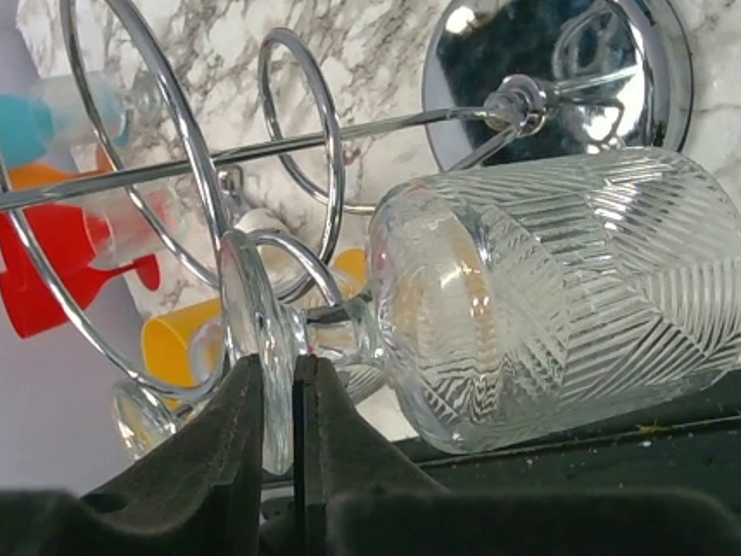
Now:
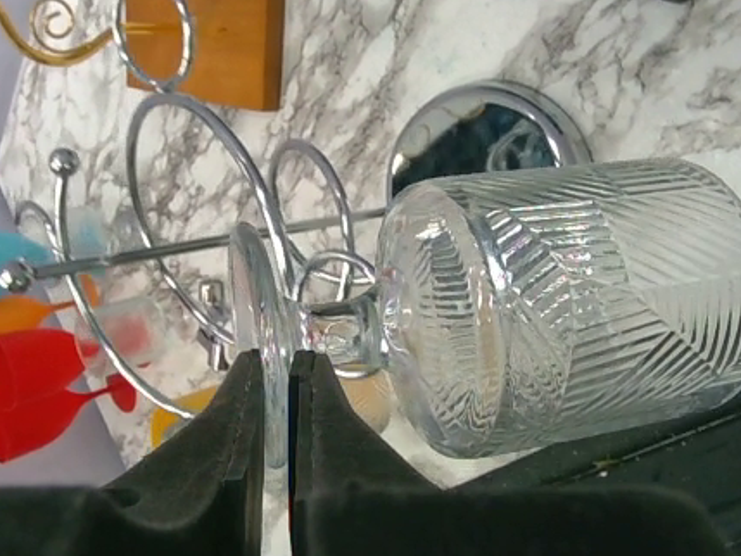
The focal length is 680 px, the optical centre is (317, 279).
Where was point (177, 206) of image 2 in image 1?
[195, 76]
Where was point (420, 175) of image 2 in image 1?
[463, 65]
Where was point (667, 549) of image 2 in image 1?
on the gripper
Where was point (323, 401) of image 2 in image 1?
on the gripper
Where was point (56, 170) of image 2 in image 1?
out of view
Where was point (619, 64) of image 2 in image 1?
out of view
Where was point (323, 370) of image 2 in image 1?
on the gripper
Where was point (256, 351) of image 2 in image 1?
on the gripper
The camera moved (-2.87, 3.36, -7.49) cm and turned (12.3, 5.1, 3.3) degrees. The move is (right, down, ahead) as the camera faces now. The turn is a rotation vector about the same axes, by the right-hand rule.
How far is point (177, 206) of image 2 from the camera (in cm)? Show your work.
Match in image 1: (195, 76)
Lens distortion: small
Corrected for the turn = (195, 76) rotated by (-12.3, -5.1, -3.3) degrees = (130, 234)
Disparity in x = 130 - 177 = -47 px
Pixels from centre = 130 - 317 = -187 px
Depth = (focal length * move right - pixels from centre * move ahead) / disparity = (680 * (-2.87) - (-187) * (-7.49)) / (-47) = (-1951.6 - 1400.63) / (-47) = -3352.23 / (-47) = 71.3 cm
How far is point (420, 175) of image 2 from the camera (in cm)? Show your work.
Match in image 1: (463, 65)
Lens distortion: small
Corrected for the turn = (463, 65) rotated by (-12.3, -5.1, -3.3) degrees = (388, 214)
Disparity in y = 214 - 175 = 39 px
Pixels from centre = 214 - 279 = -65 px
Depth = (focal length * move down - pixels from centre * move ahead) / disparity = (680 * 3.36 - (-65) * (-7.49)) / 39 = (2284.8 - 486.85) / 39 = 1797.95 / 39 = 46.1 cm
